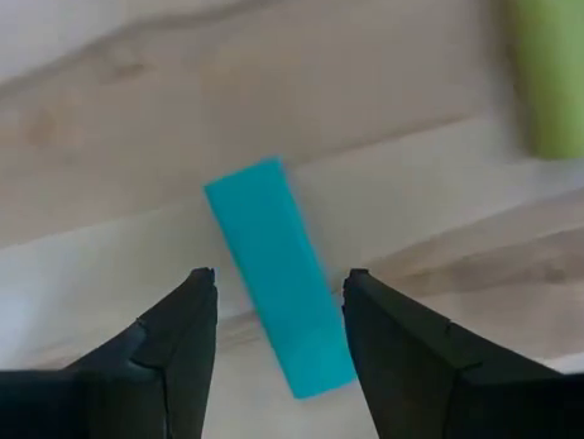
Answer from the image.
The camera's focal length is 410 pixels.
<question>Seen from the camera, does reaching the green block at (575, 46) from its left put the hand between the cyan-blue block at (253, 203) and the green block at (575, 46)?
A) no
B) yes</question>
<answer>B</answer>
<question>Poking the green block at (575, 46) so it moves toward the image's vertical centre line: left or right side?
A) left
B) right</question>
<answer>B</answer>
